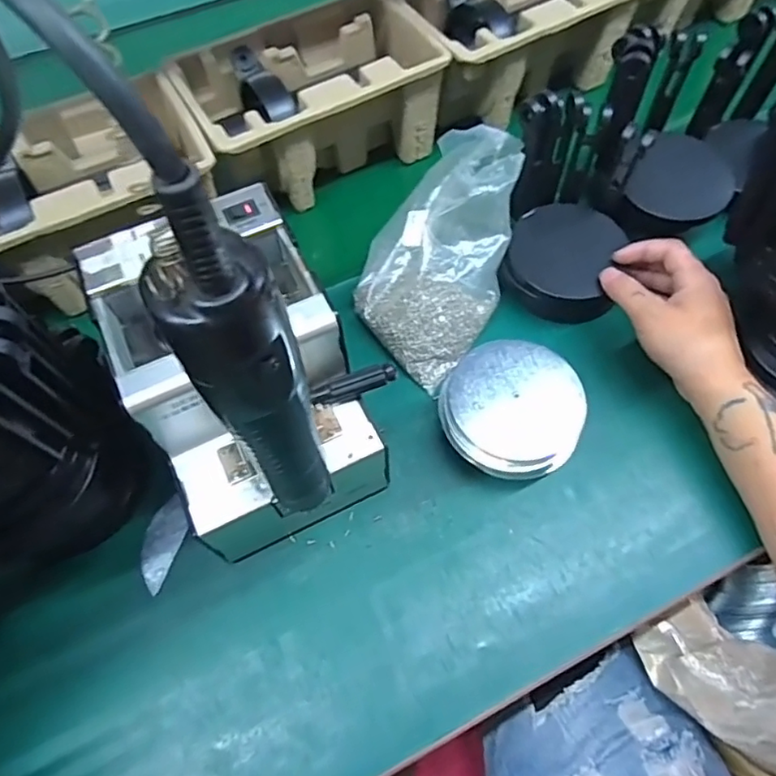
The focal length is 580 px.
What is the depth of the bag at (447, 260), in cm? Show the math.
Edges: (521, 141), (385, 348)
True span ≈ 20.0 cm
Span in the image = √((521 - 385)² + (348 - 141)²) = 248 px
Depth = focal length × true span / span in the image = 580 × 20.0 / 248 = 46.8 cm
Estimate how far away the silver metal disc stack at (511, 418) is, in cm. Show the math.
Edges: (437, 409), (587, 409)
True span ≈ 11.1 cm
Span in the image = 587 - 437 = 150 px
Depth = focal length × true span / span in the image = 580 × 11.1 / 150 = 42.9 cm
